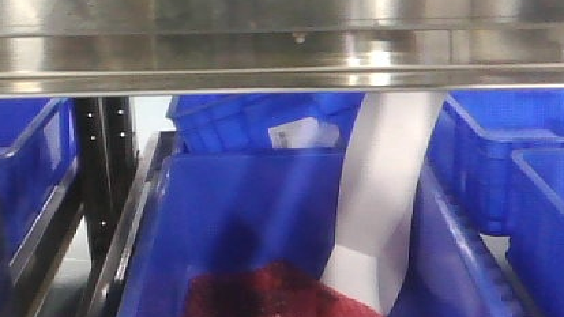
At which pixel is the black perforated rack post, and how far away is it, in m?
(106, 125), 1.245 m
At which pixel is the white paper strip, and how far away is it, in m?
(386, 144), 0.893 m
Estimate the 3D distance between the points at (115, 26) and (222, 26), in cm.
5.0
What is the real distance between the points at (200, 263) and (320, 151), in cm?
23.5
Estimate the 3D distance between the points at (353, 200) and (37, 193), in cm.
51.9
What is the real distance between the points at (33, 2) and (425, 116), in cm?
67.1
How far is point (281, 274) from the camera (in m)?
0.944
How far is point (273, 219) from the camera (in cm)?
93.9
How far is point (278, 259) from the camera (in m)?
0.948
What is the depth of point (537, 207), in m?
0.873
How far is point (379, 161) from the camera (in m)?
0.888
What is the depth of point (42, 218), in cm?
109.8
